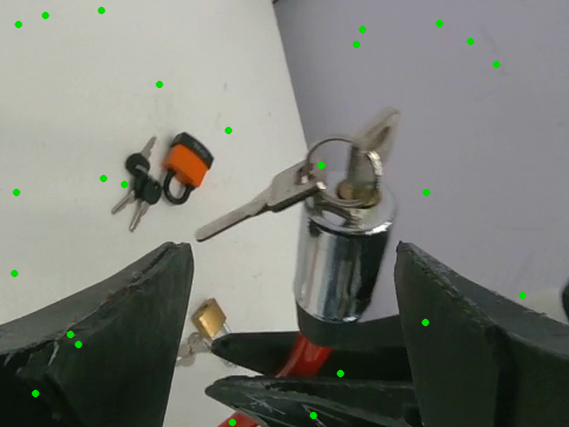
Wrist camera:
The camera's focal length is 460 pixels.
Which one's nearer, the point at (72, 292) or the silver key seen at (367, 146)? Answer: The silver key seen at (367, 146).
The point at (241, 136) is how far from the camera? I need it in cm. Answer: 57.6 centimetres.
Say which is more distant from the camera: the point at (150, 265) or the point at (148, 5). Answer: The point at (148, 5).
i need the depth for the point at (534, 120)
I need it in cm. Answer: 56.7 centimetres.
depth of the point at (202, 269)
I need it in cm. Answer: 47.0 centimetres.
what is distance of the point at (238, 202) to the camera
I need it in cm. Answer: 54.2 centimetres.
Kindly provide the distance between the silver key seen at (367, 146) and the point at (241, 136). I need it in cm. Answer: 47.9 centimetres.
